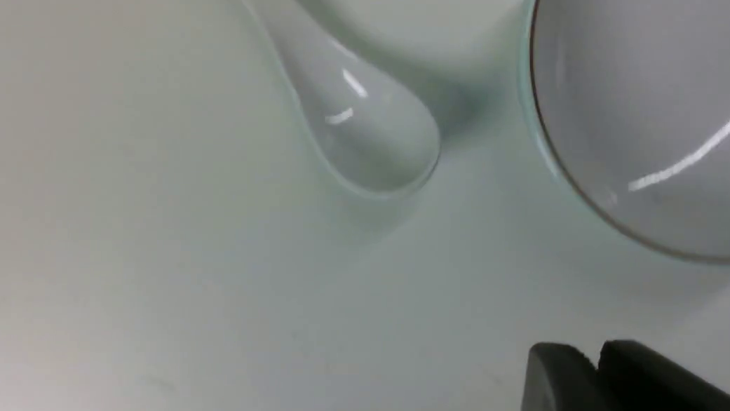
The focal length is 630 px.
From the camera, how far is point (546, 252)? approx. 24.8 centimeters
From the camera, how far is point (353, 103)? approx. 24.5 centimeters
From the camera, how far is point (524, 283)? approx. 24.8 centimeters
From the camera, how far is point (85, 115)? approx. 24.1 centimeters
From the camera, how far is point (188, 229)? approx. 24.3 centimeters
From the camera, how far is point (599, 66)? approx. 25.0 centimeters
